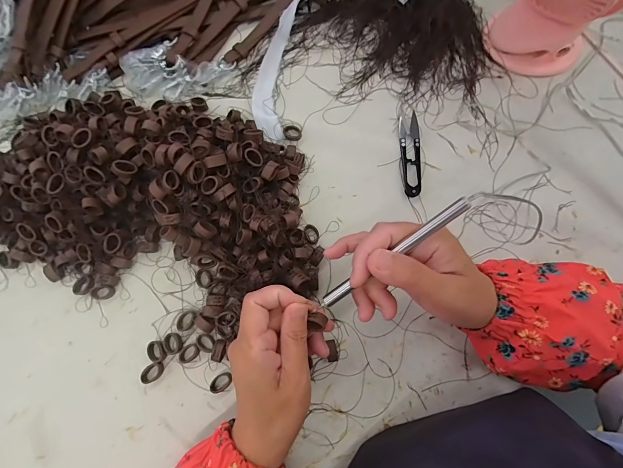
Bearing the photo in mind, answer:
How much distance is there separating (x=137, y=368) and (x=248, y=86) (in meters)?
0.337

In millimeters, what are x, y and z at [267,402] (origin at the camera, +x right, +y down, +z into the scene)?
(-31, 119, 226)

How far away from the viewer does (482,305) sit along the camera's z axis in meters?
0.225

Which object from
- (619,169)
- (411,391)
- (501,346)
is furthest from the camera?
(619,169)

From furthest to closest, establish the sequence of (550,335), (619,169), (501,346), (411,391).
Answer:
(619,169) → (411,391) → (501,346) → (550,335)

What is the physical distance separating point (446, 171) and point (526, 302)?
171 mm

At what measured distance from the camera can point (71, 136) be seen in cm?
29.8

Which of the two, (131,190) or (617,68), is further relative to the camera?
(617,68)

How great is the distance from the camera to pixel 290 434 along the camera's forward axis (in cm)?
23.2

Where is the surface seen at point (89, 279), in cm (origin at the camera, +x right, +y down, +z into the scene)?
(-23.1, 4.7, 33.2)

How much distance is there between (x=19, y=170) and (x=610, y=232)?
24.27 inches

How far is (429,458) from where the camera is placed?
9.04 inches

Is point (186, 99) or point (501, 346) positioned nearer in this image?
point (501, 346)

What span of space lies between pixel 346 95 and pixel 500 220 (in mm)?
229

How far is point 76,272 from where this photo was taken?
0.337 meters

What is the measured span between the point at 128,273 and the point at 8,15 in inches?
12.10

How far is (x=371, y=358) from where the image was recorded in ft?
1.047

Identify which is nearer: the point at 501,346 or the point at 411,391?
the point at 501,346

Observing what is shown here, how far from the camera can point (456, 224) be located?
0.349m

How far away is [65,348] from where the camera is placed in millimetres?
323

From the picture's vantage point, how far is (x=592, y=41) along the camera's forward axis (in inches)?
15.26

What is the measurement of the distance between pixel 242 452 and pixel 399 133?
13.58 inches

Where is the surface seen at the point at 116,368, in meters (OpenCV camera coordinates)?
(-0.195, 0.134, 0.318)
